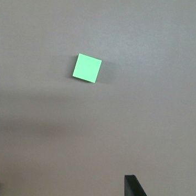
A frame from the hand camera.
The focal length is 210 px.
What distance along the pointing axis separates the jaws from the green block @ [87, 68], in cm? The green block @ [87, 68] is 39.7 centimeters ahead.
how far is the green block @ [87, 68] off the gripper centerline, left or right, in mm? Roughly 43 millimeters right.
